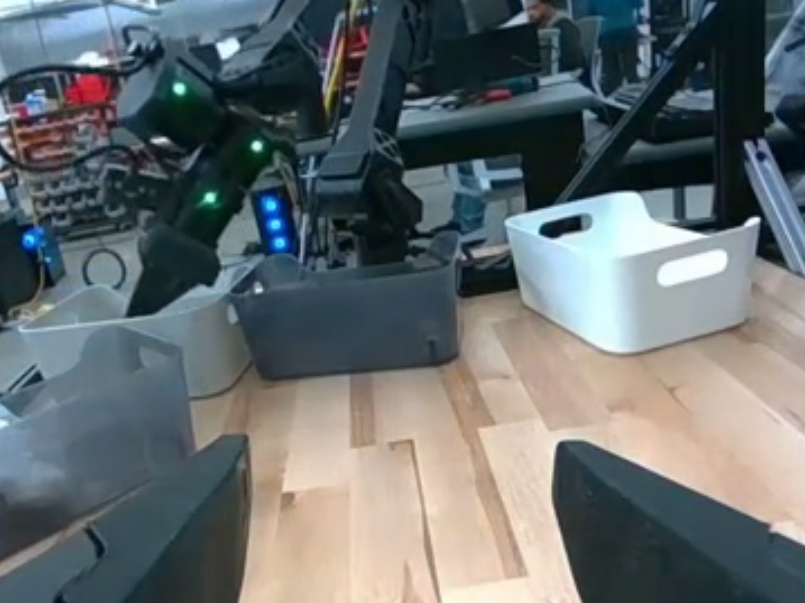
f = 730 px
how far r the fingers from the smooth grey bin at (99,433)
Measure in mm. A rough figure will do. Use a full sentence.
From the fingertips, the distance to the smooth grey bin at (99,433) comes to 346 millimeters.
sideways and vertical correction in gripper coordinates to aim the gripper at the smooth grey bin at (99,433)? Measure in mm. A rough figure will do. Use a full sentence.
To center the smooth grey bin at (99,433) on the tool axis, the gripper moves 149 millimeters to the left and 139 millimeters down.
